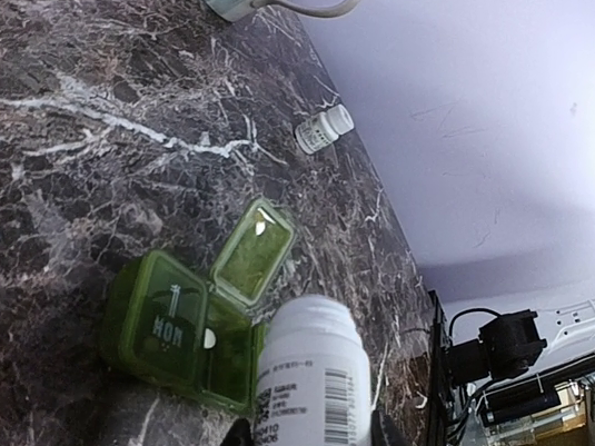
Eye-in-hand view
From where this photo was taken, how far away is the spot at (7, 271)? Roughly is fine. 89 millimetres
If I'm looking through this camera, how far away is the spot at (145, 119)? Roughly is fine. 172 millimetres
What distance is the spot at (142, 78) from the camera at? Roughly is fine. 180 millimetres
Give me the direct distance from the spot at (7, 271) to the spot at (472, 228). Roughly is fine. 715 millimetres
